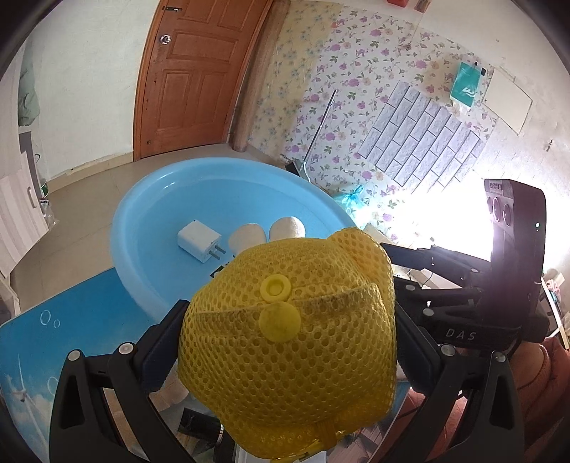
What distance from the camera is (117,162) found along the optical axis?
110.6 cm

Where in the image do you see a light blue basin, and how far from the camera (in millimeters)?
(150, 214), 196 millimeters

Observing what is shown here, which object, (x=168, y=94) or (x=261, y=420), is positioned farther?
(x=168, y=94)

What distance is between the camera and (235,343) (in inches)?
2.79

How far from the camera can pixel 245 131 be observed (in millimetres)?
1692

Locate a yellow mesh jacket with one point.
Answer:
(289, 342)

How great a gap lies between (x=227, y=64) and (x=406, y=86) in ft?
4.196

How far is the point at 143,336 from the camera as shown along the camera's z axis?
0.228 feet

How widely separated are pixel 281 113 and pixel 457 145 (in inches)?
49.89

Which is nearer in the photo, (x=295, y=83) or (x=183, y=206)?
(x=183, y=206)

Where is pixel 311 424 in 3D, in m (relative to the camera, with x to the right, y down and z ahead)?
(0.010, 0.075, 0.065)

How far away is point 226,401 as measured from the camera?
6.8cm

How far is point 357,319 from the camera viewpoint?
0.071 metres

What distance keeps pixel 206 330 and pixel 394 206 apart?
144.0 cm

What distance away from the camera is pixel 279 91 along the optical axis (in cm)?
142.5

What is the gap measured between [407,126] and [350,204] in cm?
61.9

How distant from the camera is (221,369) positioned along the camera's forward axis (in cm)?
7.0

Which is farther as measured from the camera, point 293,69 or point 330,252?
point 293,69

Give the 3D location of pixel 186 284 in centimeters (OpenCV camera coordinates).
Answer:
(-11.1, 5.1, 22.3)

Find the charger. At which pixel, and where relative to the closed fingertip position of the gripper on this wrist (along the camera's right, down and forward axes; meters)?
(200, 244), offset (-0.101, -0.028, 0.113)
